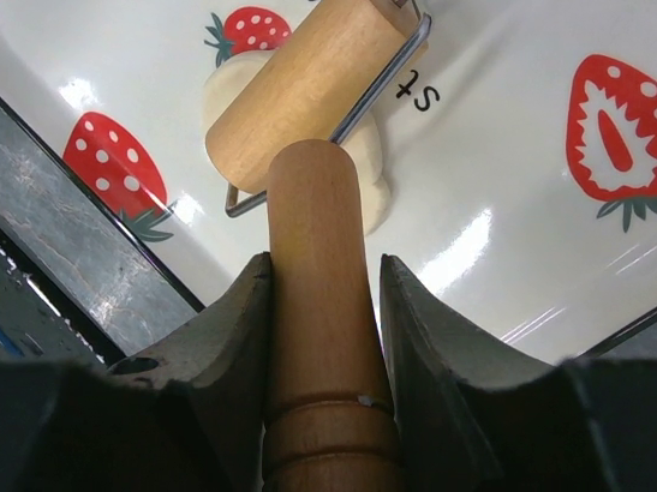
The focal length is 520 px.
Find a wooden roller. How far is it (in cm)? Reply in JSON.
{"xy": [291, 107], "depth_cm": 19.1}
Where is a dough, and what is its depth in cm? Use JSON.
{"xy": [227, 81], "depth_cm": 24.5}
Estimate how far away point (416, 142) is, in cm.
22.6
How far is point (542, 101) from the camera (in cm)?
20.4
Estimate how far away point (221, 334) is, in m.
0.088
